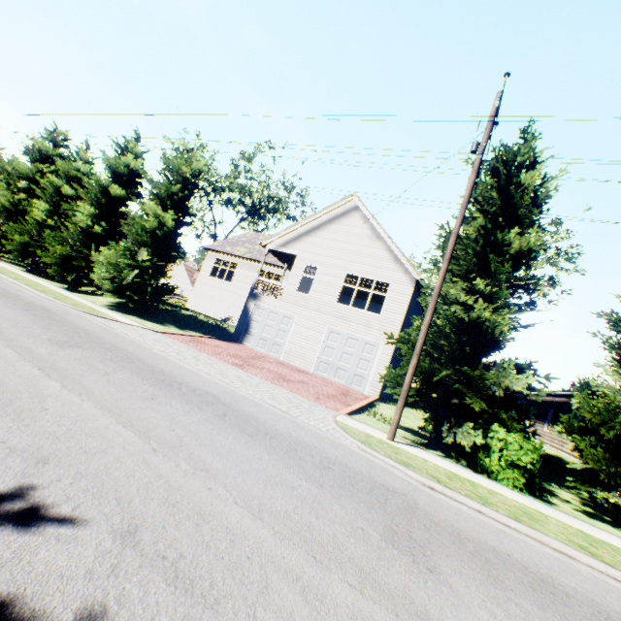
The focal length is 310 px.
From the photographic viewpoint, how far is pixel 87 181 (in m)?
21.1

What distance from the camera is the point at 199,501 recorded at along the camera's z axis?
3.21 m

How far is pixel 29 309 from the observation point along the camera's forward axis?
970 centimetres

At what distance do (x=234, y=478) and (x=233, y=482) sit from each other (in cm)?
10

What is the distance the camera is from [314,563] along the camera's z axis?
2910mm

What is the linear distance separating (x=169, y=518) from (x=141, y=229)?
1883 cm

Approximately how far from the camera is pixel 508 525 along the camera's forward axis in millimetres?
5875

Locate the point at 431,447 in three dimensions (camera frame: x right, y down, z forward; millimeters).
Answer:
(4237, 4816, 10891)

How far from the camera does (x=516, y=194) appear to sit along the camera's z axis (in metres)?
10.5

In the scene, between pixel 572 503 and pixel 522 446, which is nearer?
pixel 522 446

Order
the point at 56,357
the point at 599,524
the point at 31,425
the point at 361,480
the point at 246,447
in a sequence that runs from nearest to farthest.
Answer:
1. the point at 31,425
2. the point at 246,447
3. the point at 361,480
4. the point at 56,357
5. the point at 599,524

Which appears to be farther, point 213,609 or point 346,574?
point 346,574

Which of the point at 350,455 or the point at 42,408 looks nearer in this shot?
the point at 42,408

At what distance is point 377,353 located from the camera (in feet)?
55.6

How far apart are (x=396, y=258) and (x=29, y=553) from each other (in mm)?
17797

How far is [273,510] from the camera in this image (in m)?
3.52

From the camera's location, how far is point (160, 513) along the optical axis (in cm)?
283

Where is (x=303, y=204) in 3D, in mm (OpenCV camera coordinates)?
(-1066, -15559, 45469)

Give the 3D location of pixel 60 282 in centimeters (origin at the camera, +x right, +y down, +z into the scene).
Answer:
(-1858, -206, 2309)

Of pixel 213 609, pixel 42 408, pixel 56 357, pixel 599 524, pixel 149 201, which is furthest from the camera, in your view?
pixel 149 201

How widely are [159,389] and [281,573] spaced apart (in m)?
4.75

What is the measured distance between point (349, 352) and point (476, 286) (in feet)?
28.4

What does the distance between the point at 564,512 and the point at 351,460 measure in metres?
6.41
